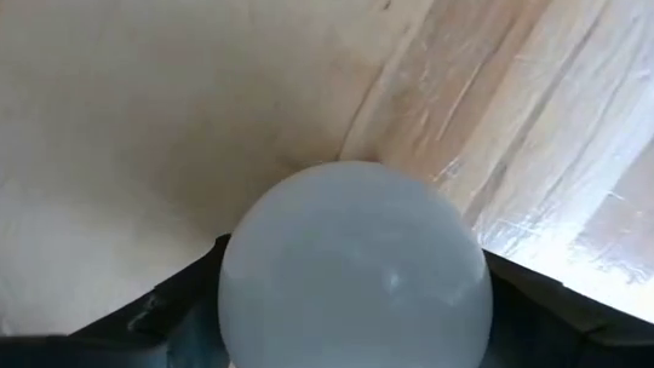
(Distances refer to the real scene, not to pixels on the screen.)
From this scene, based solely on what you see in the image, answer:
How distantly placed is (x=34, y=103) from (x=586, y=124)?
0.16 metres

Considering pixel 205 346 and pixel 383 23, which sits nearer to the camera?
pixel 205 346

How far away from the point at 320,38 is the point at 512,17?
5.5 cm

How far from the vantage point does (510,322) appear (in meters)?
0.08

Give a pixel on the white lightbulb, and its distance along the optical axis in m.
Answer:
[353,285], 0.073 m

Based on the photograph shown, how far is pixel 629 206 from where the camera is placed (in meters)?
0.14

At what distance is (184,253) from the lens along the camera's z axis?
0.383ft

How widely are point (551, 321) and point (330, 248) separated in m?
0.04

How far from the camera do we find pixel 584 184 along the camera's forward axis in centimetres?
13.7

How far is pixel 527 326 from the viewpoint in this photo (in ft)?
0.23

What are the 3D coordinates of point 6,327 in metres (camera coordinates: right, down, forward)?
(-0.098, 0.044, 0.113)

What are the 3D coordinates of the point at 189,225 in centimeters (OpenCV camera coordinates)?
(-4.1, 1.2, 11.4)

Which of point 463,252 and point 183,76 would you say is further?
point 183,76

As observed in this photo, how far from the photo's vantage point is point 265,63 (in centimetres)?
10.3

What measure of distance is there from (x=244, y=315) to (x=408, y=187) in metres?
0.04

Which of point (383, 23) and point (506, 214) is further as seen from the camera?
point (506, 214)

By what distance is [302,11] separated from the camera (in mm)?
100

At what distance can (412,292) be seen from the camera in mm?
73
